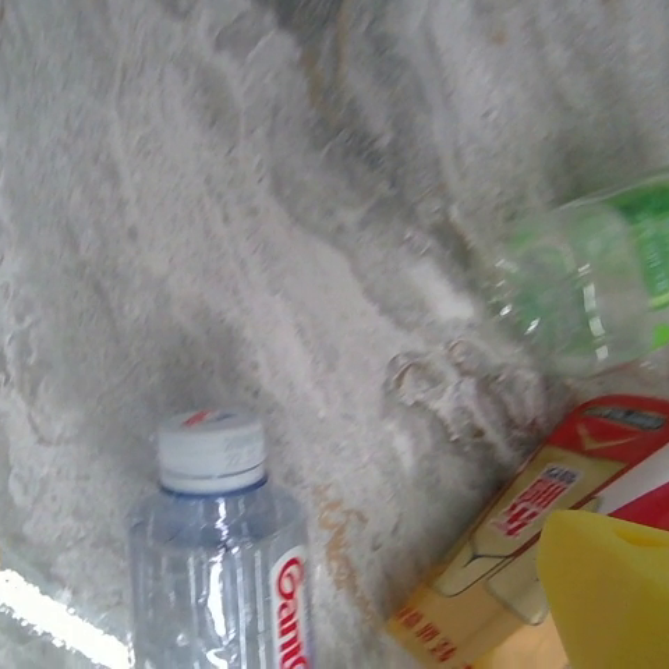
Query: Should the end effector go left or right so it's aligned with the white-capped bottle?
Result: left
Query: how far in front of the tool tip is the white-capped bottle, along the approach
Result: 4.0 cm
